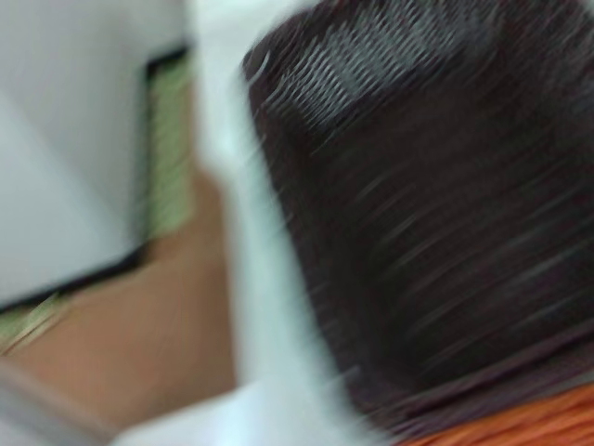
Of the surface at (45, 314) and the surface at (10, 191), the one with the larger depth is the surface at (45, 314).
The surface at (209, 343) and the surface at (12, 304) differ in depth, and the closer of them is the surface at (209, 343).
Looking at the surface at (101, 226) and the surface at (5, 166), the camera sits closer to the surface at (5, 166).
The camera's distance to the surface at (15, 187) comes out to 1.075 metres.
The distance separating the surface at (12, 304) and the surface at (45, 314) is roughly 0.113 metres.
